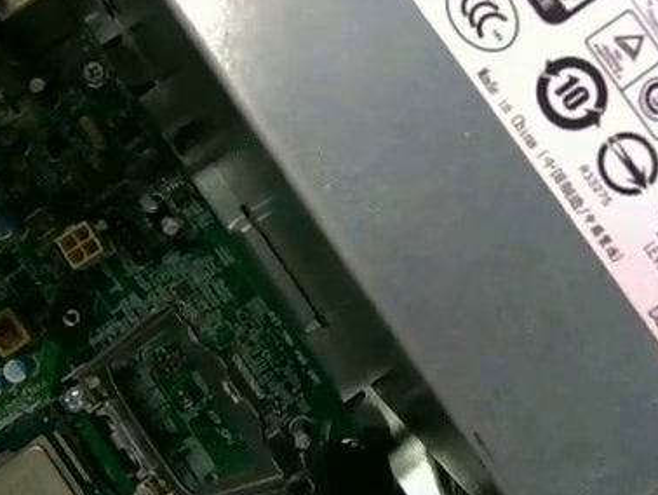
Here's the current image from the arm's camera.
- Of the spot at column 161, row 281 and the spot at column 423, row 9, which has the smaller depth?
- Between the spot at column 423, row 9 and the spot at column 161, row 281, the nearer to the camera turns out to be the spot at column 423, row 9.
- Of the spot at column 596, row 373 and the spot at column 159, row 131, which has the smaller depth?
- Between the spot at column 159, row 131 and the spot at column 596, row 373, the nearer to the camera turns out to be the spot at column 596, row 373.
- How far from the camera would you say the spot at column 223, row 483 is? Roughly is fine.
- The distance between the lens and the spot at column 223, row 483 is 0.20 metres.
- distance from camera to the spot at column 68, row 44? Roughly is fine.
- The depth of the spot at column 68, row 44 is 0.20 metres.
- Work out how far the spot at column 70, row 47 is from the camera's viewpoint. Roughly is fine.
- The z-distance from the camera to the spot at column 70, row 47 is 0.20 metres.
